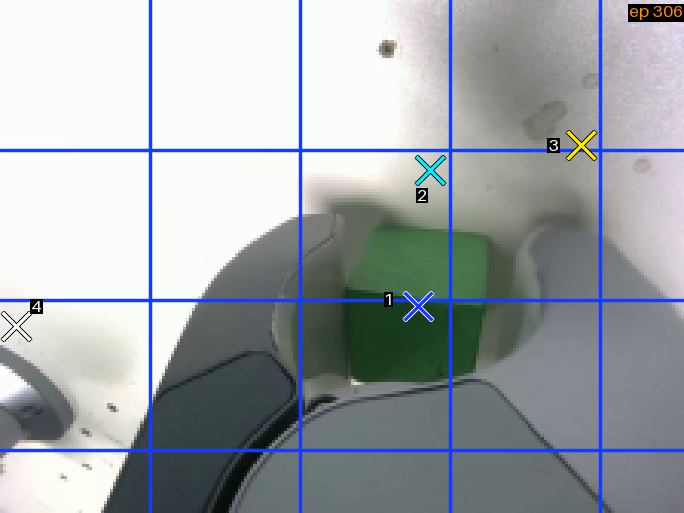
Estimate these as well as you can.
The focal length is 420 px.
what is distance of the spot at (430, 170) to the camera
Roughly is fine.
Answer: Its depth is about 14 centimeters.
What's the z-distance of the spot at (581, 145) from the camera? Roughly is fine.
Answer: Close to 12 centimeters.
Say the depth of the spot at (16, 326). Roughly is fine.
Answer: 28 centimeters, roughly.
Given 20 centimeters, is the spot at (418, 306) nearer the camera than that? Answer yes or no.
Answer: Yes
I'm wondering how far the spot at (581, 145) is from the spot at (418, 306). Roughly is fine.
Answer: My estimate is 7 centimeters.
